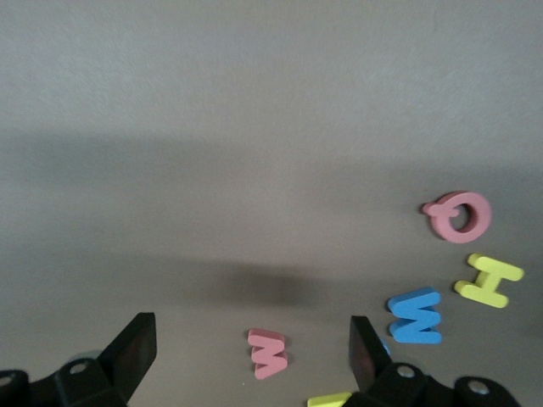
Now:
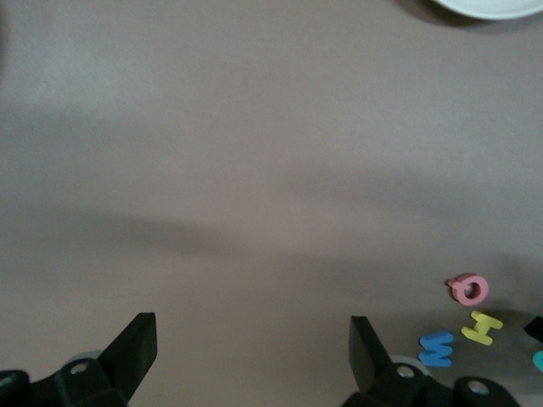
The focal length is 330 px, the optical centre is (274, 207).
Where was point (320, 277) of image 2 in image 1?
[215, 208]
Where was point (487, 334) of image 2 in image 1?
[497, 290]
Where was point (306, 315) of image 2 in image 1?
[205, 269]
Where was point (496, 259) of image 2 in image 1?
[503, 164]
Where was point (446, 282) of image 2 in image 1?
[420, 208]
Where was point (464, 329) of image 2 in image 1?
[458, 284]
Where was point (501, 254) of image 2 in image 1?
[511, 156]
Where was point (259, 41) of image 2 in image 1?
out of view
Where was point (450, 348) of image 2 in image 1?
[436, 315]
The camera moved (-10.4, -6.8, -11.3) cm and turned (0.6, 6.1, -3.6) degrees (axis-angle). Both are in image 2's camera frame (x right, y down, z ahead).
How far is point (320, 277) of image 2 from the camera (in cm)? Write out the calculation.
In image 1: (215, 208)
Lens distortion: small
With the camera's turn undone = (215, 208) rotated by (-0.6, -6.1, 3.6) degrees = (178, 207)
Parallax in x = 178 - 320 = -142 px
Pixels from centre = 178 - 274 = -96 px
Depth = (focal length * move right - pixels from centre * move ahead) / parallax = (330 * (-10.4) - (-96) * (-11.3)) / (-142) = (-3432 - 1084.8) / (-142) = -4516.8 / (-142) = 31.8 cm
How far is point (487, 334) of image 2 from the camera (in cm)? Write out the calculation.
In image 1: (497, 290)
Lens distortion: small
With the camera's turn undone = (497, 290) rotated by (-0.6, -6.1, 3.6) degrees = (444, 300)
Parallax in x = 444 - 487 = -43 px
Pixels from centre = 444 - 274 = 170 px
Depth = (focal length * move right - pixels from centre * move ahead) / parallax = (330 * (-10.4) - 170 * (-11.3)) / (-43) = (-3432 - (-1921)) / (-43) = -1511 / (-43) = 35.1 cm
